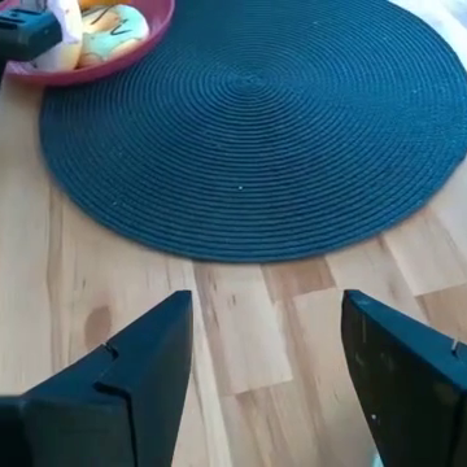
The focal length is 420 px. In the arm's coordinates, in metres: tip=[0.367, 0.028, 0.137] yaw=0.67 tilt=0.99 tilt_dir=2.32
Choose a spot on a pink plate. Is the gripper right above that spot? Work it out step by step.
Pink plate: pixel (88, 65)
Where the gripper would land: (280, 429)
Error right in the image ~ -0.153 m
Error up in the image ~ 0.295 m
Image right, in the arm's axes = (cos(yaw), sin(yaw)) = (cos(0.67), sin(0.67)) = (0.784, 0.621)
Image up, in the arm's axes = (-sin(yaw), cos(yaw)) = (-0.621, 0.784)
Move = error right * image right + error up * image up = -0.153 * (0.784, 0.621) + 0.295 * (-0.621, 0.784) = (-0.303, 0.136) m
New position = tip + move = (0.367, 0.028) + (-0.303, 0.136) = (0.064, 0.164) m
Length of the move = sqrt((-0.303)**2 + 0.136**2) = 0.332 m
Lined up (within 0.02 m)? 0.332 >= 0.02, so no
